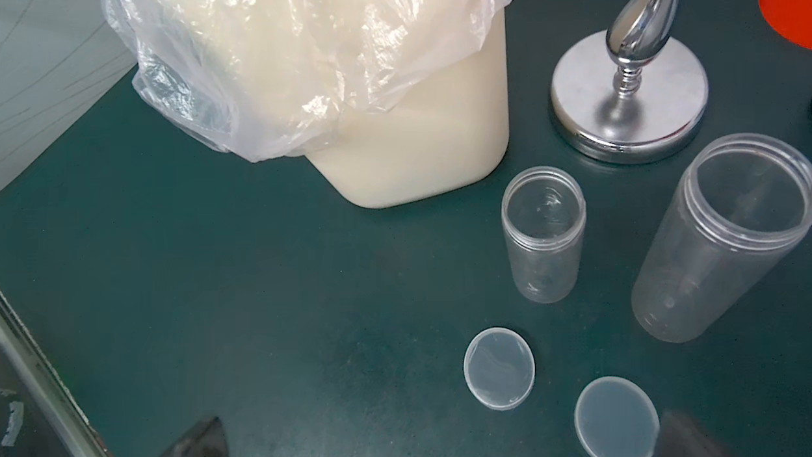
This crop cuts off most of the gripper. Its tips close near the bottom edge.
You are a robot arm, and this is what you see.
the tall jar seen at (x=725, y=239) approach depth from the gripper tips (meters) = 0.12
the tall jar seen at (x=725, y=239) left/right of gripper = right
